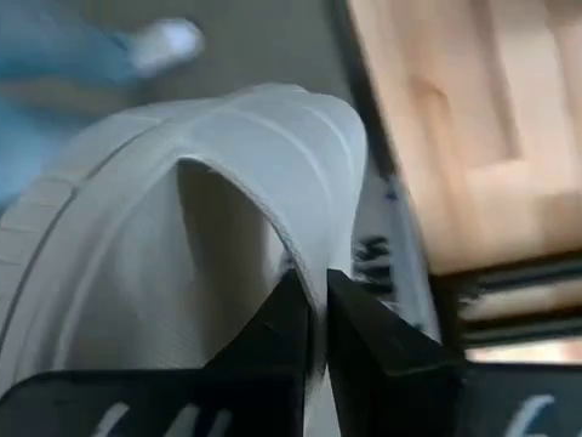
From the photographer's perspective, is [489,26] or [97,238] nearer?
[97,238]

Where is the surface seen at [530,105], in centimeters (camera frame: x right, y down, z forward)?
(18.3, -8.7, 30.4)

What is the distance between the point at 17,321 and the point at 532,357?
1.350 feet

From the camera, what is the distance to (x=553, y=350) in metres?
0.355

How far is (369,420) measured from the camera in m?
0.063

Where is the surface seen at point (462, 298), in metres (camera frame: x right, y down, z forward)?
(0.156, 0.072, 0.361)

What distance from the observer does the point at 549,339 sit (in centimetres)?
35.4

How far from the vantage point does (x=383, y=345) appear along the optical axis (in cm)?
6.5

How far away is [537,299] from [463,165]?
0.452 feet

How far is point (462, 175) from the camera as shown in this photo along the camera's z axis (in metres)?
0.334

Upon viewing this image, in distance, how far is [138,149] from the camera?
93 millimetres

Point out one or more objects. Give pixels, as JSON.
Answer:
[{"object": "pale slide", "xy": [127, 243]}]

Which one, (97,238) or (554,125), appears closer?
(97,238)

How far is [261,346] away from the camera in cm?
6.4

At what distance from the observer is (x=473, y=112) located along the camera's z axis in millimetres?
314

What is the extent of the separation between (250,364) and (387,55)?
12.25 inches

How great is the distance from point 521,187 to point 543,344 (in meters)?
0.146

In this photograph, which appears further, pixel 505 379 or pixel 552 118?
pixel 552 118
